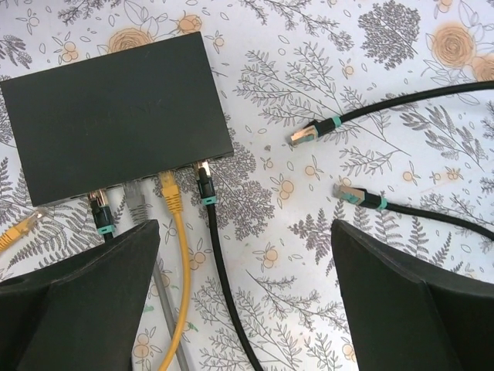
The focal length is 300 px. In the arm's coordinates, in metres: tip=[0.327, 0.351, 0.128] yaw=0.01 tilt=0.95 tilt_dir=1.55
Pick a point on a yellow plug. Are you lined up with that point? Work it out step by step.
Yellow plug: pixel (12, 235)
Going straight down, the gripper lands at: (240, 221)
Error right in the picture ≈ -0.180 m
Error up in the picture ≈ -0.011 m
Picture right, in the arm's axes = (cos(yaw), sin(yaw)) = (cos(0.01), sin(0.01)) = (1.000, 0.010)
Picture up, in the arm's axes = (-sin(yaw), cos(yaw)) = (-0.010, 1.000)
Move = error right × picture right + error up × picture up = -0.180 × (1.000, 0.010) + (-0.011) × (-0.010, 1.000) = (-0.180, -0.013) m
New position = tip + move = (0.327, 0.351) + (-0.180, -0.013) = (0.147, 0.338) m
Distance to move = √((-0.180)² + (-0.013)²) = 0.180 m
Lined up (within 0.02 m)? 0.180 ≥ 0.02, so no
